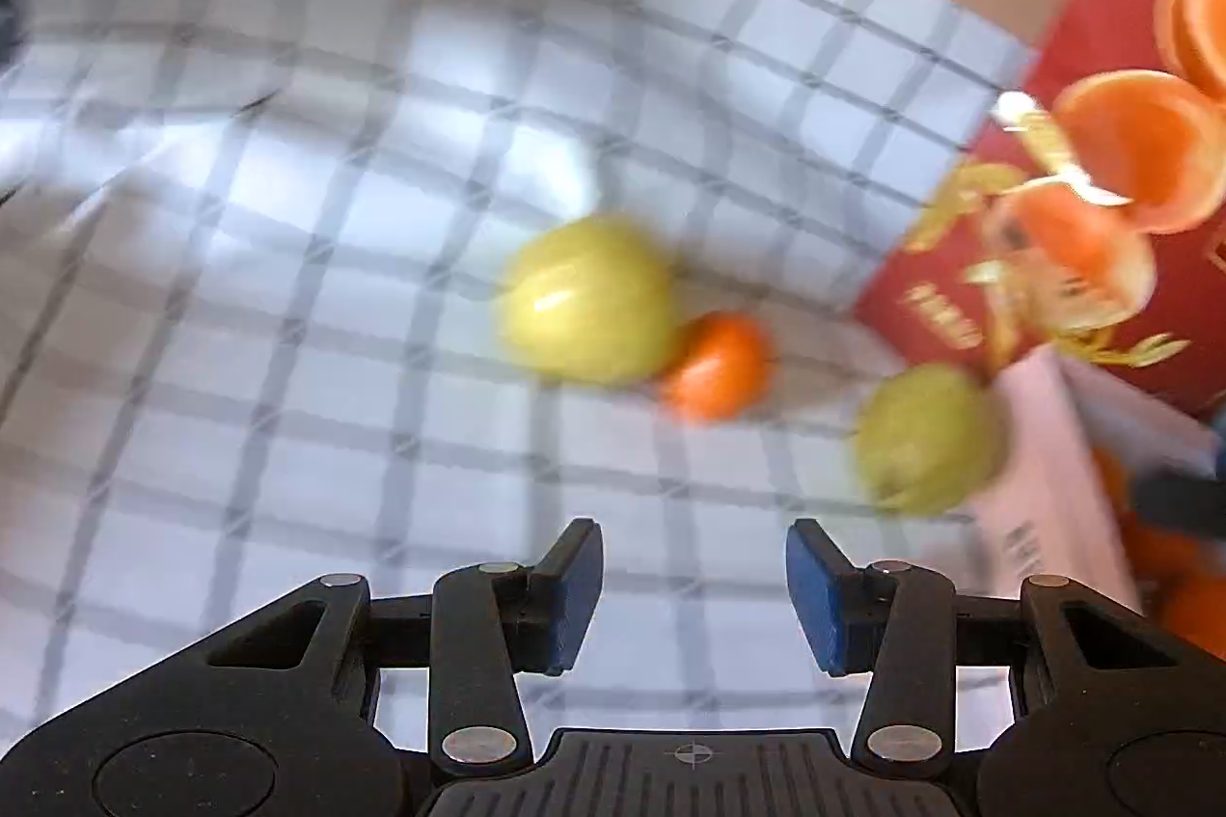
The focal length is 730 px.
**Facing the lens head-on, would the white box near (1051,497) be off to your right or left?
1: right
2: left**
2

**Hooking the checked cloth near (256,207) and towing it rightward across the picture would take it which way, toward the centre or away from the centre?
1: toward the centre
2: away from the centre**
1

